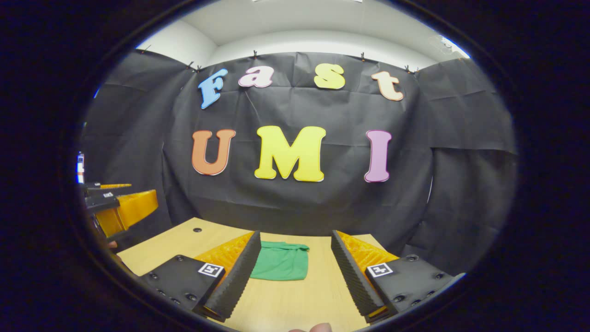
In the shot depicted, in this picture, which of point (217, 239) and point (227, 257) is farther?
point (217, 239)

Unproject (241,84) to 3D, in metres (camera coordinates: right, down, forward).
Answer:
(-0.346, -0.616, 0.746)

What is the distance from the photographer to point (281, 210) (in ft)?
2.42

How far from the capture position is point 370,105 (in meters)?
0.73

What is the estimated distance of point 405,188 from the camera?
0.69 meters

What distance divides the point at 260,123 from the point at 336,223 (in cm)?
74.2

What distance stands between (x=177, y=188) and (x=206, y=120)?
533 millimetres

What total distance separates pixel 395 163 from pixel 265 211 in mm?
780

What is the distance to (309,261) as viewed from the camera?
0.51m

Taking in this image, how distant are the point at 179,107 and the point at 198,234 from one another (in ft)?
3.05

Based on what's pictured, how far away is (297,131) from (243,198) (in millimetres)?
494

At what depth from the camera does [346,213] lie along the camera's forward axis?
72.8 cm

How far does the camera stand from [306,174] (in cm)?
72.1

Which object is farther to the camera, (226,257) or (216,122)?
(216,122)

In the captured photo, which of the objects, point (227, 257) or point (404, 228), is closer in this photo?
point (227, 257)

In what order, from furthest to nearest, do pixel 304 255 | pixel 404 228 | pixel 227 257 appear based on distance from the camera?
pixel 404 228 → pixel 304 255 → pixel 227 257

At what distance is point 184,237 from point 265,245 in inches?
16.97

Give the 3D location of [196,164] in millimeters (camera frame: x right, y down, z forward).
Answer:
(-588, -37, 734)

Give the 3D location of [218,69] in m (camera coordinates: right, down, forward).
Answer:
(-0.574, -0.847, 0.736)

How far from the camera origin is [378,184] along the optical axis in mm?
696

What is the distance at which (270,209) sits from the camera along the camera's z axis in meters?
0.74

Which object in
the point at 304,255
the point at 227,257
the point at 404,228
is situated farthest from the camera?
the point at 404,228

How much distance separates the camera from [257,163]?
740 millimetres
